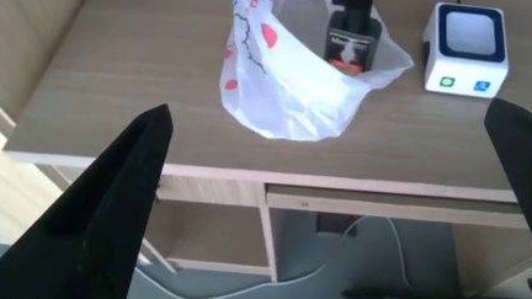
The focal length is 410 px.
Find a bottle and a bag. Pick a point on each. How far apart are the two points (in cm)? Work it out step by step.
Bottle: pixel (354, 28), depth ≈ 44.4 cm
Bag: pixel (291, 96), depth ≈ 43.6 cm
Offset across the image ≈ 10.0 cm
Depth offset = 44.4 - 43.6 = 0.8 cm
Straight-line distance = sqrt(offset across the image^2 + depth offset^2) = sqrt(10.0^2 + 0.8^2) = 10.0 cm
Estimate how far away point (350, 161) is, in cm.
46.5
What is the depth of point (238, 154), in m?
0.470
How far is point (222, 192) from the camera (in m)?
0.552
